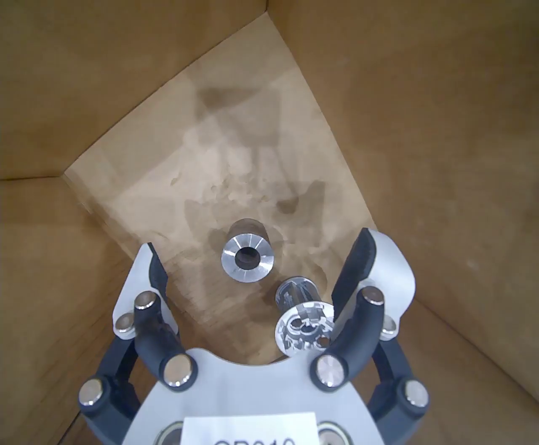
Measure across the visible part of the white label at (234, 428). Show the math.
Physical span ≈ 3.6 cm
Opposite edges: (182, 428), (317, 428)
Span in the image = 317 − 182 = 135 px
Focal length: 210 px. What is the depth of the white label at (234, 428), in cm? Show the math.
Distance from the camera = focal length × physical span / span in the image = 210 × 3.6 / 135 = 5.6 cm
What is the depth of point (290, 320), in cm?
16.3
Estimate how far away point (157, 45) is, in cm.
11.6
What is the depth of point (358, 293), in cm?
7.5
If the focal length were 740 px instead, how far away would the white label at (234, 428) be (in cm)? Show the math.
Distance from the camera = focal length × physical span / span in the image = 740 × 3.6 / 135 = 19.7 cm
